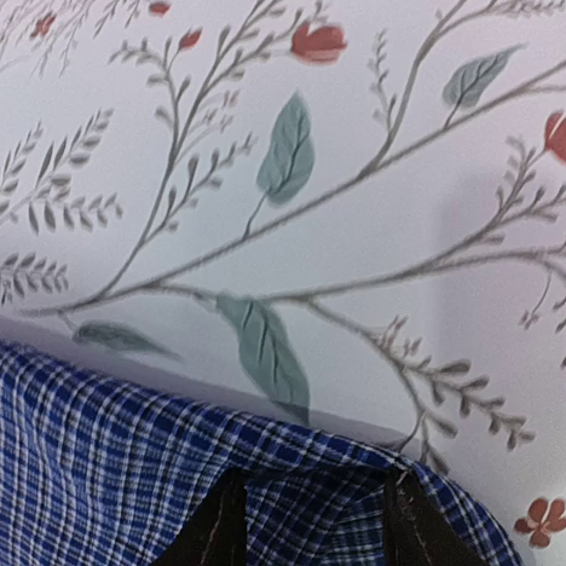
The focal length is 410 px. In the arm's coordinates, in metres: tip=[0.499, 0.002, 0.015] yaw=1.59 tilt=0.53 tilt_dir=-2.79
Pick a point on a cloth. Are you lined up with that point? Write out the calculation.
Cloth: at (55, 463)
Going straight down, the gripper lands at: (316, 479)
Error right in the picture: about -0.089 m
Error up in the picture: about -0.008 m, ignoring height (the point only appears above the landing spot because of the viewpoint)
Picture right, in the arm's axes = (cos(yaw), sin(yaw)) = (cos(1.59), sin(1.59)) = (-0.019, 1.000)
Picture up, in the arm's axes = (-sin(yaw), cos(yaw)) = (-1.000, -0.019)
Move = error right * picture right + error up * picture up = -0.089 * (-0.019, 1.000) + (-0.008) * (-1.000, -0.019) = (0.010, -0.089) m
Target = tip + move = (0.499, 0.002) + (0.010, -0.089) = (0.509, -0.087) m
Length of the move = sqrt(0.010^2 + (-0.089)^2) = 0.090 m
Lined up (within 0.02 m)? 0.090 >= 0.02, so no
